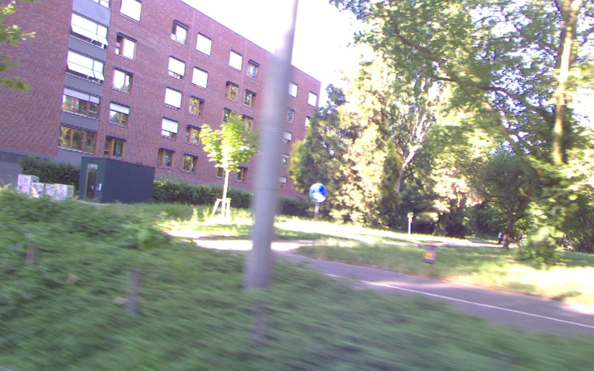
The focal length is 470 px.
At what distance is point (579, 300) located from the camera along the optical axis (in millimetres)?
10263

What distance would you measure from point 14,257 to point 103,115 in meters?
42.2

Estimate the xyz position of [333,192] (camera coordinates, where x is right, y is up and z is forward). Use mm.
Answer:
(3029, -593, 38649)

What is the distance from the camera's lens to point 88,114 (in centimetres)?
4335

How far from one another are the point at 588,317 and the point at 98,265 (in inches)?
343

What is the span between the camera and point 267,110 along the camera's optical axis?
5036mm

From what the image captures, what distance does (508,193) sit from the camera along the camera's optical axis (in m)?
34.1

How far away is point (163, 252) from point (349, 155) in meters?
34.3

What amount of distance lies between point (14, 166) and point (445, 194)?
119ft

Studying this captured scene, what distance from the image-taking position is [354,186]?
129ft

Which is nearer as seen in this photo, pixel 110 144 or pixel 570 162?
pixel 570 162

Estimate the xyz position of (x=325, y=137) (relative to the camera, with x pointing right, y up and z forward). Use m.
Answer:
(2.50, 3.89, 40.36)

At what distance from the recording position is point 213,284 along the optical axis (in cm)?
501

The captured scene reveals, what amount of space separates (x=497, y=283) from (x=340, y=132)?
3103 cm

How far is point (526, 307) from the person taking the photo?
9.00 metres

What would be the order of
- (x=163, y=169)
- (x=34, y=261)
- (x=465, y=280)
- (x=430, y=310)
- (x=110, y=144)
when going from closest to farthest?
(x=34, y=261) → (x=430, y=310) → (x=465, y=280) → (x=110, y=144) → (x=163, y=169)

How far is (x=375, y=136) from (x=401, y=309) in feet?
114

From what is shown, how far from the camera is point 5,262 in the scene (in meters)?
5.07

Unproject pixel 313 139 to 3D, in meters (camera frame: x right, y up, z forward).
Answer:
(1.66, 4.17, 44.86)

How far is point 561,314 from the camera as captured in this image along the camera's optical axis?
8.67m

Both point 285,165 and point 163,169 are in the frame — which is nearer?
point 285,165

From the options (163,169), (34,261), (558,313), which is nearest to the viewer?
(34,261)

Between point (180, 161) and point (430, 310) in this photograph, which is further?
point (180, 161)
